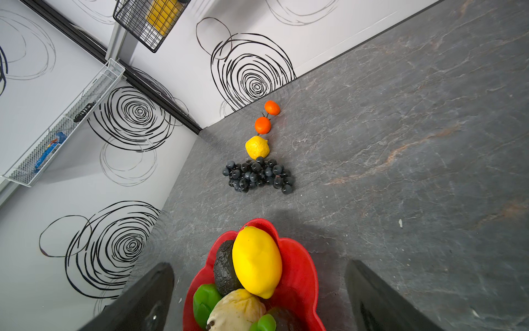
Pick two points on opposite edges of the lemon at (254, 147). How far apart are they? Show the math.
Physical span ≈ 5.1 cm
Opposite edges: (246, 150), (267, 144)
Span in pixels = √((267 − 246)² + (150 − 144)²) = 22 px
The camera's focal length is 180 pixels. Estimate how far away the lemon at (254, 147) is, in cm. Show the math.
Distance from the camera = focal length × physical span / span in pixels = 180 × 5.1 / 22 = 41.7 cm
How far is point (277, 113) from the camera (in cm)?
49.7
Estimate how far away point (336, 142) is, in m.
0.34
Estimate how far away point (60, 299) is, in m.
0.57
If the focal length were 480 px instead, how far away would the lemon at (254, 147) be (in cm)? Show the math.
Distance from the camera = focal length × physical span / span in pixels = 480 × 5.1 / 22 = 111.3 cm
